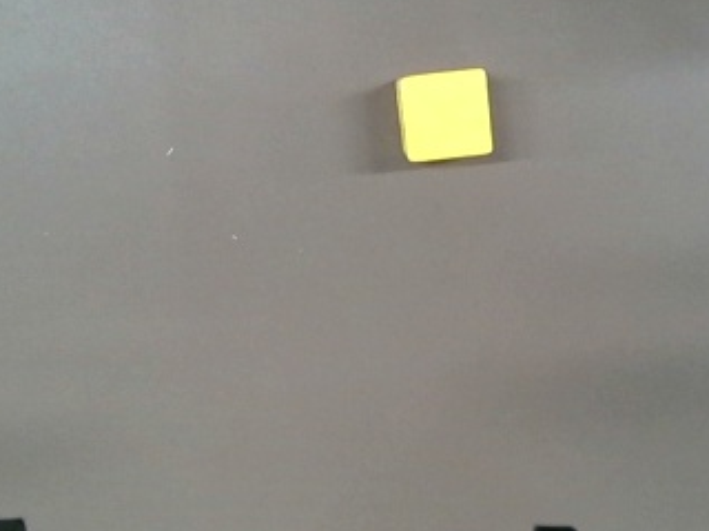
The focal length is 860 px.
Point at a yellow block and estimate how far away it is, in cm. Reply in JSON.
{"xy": [444, 109], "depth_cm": 49.1}
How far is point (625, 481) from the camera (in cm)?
58.3
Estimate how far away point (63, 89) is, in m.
0.546
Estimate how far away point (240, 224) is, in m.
0.559
